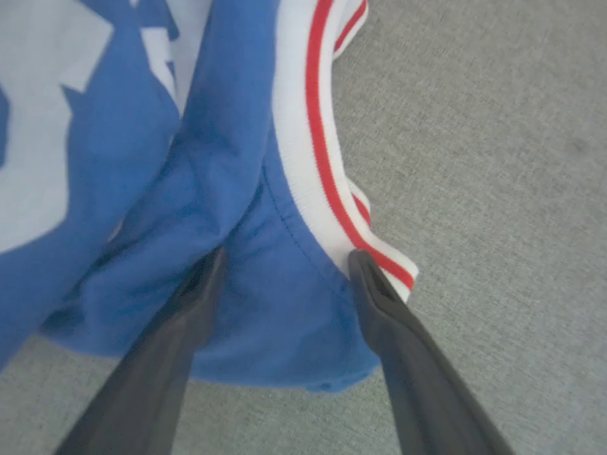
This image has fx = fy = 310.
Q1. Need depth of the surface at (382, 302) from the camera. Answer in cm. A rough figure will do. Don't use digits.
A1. eight centimetres

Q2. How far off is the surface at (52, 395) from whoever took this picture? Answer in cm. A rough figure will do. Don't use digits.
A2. ten centimetres

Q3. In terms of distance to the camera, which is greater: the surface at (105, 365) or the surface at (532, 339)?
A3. the surface at (532, 339)

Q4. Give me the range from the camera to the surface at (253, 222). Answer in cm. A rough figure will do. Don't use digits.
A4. ten centimetres

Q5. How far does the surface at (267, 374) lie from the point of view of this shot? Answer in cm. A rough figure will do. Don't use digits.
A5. eleven centimetres

